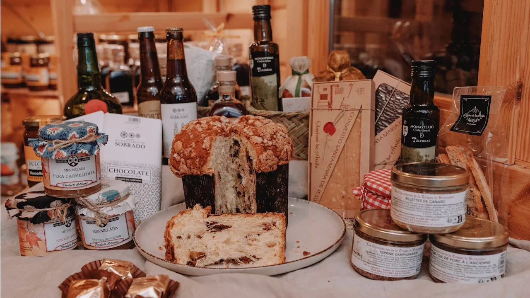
How wide is the wooden box with printed drawing at (340,142) from the gripper's point of view? A rough figure will do.
Answer: 10cm.
Does a 7cm opening suffice to grasp the clear plastic bag at (476,145) across its width?
Answer: No.
Does the beer bottle with gold foil neck at (176,91) fit in 3cm of space side to side?
Answer: No.
How long is the panettone crust at (240,129) at its longest point? A rough figure will do.
Answer: 16cm.
Whats the length of the wooden box with printed drawing at (340,142)
A rough figure will do.
Answer: 20cm.
